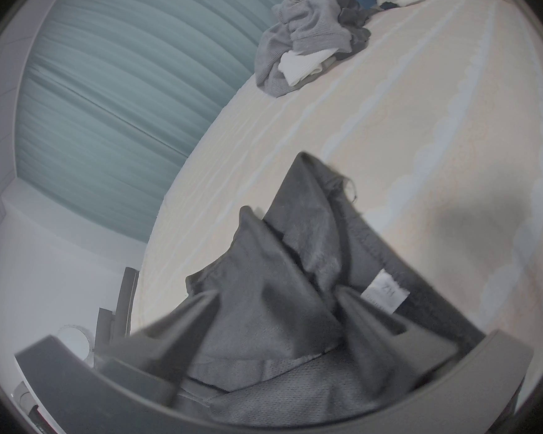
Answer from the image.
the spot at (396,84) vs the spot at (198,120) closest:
the spot at (396,84)
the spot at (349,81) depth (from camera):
146 millimeters
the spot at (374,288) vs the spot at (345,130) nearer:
the spot at (374,288)
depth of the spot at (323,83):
183 millimeters
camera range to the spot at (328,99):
160 millimeters
